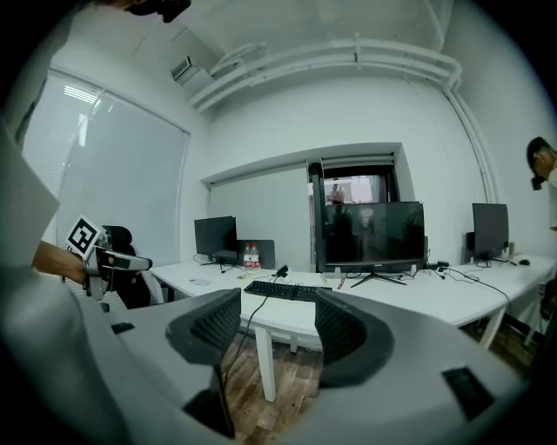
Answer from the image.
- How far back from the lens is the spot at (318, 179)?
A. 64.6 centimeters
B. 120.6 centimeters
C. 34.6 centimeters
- B
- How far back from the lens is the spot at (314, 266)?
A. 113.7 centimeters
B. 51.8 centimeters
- A
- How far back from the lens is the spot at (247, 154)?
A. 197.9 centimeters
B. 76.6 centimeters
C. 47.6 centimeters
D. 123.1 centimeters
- D
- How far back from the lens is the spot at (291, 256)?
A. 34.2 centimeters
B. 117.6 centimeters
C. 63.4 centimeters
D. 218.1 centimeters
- B
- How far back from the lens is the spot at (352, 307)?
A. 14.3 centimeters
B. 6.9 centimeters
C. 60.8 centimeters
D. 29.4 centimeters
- B
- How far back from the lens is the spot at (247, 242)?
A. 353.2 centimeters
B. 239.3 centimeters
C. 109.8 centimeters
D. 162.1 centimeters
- C
